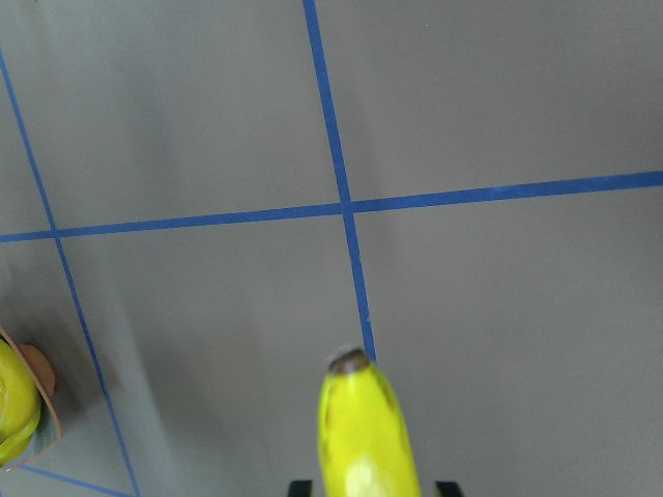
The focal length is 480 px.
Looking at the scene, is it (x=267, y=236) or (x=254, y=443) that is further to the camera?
(x=254, y=443)

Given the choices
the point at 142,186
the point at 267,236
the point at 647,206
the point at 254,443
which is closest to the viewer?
the point at 647,206

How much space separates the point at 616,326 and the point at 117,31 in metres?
0.50

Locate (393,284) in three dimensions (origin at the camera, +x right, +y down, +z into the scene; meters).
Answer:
(0.053, 0.032, 0.410)

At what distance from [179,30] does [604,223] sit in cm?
38.3

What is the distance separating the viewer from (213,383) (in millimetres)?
543

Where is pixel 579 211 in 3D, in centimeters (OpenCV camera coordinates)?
(17.2, -2.4, 33.1)

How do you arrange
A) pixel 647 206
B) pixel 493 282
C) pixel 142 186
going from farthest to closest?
pixel 142 186
pixel 493 282
pixel 647 206

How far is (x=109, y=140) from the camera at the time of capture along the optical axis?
0.51 m

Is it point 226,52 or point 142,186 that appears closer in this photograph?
point 226,52

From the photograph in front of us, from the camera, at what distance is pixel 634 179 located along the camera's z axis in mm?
312

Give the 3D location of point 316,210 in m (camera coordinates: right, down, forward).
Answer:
(-0.013, -0.032, 0.421)

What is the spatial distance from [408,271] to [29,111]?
47.0 centimetres

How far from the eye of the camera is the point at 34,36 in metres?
0.51

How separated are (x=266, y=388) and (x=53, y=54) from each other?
1.381 feet

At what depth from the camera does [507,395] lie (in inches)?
15.50

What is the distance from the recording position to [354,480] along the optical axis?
0.17 metres

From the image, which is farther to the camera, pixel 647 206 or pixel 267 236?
pixel 267 236

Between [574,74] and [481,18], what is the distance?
0.07 m

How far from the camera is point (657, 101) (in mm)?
295

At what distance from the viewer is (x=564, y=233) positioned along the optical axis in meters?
0.34

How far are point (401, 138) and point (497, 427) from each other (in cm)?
25.5

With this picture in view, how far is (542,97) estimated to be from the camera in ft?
1.05
